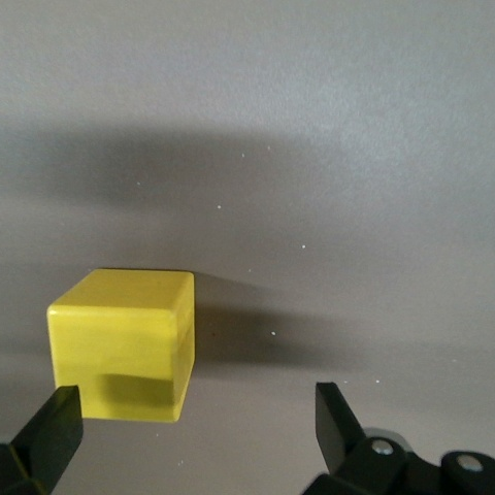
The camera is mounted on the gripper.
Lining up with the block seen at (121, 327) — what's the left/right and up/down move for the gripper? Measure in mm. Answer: Left: 29 millimeters and up: 30 millimeters.
